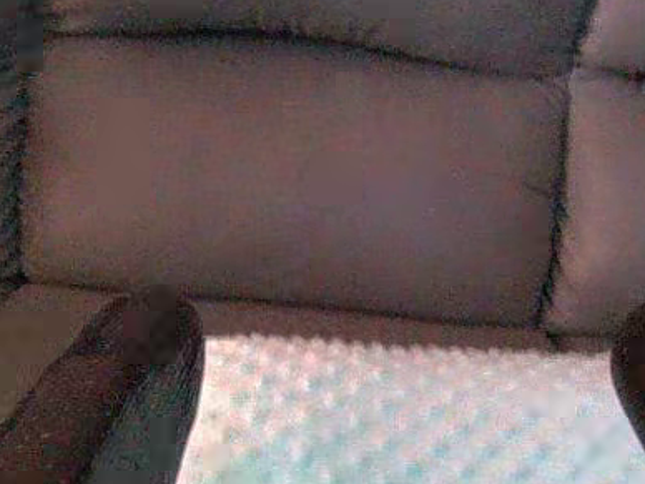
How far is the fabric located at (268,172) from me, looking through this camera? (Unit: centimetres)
The camera is 63.2 centimetres from the fabric located at (268,172).

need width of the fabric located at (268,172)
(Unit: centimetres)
About 24.7 centimetres.

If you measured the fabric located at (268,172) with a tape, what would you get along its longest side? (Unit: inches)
Looks like 20.2 inches.

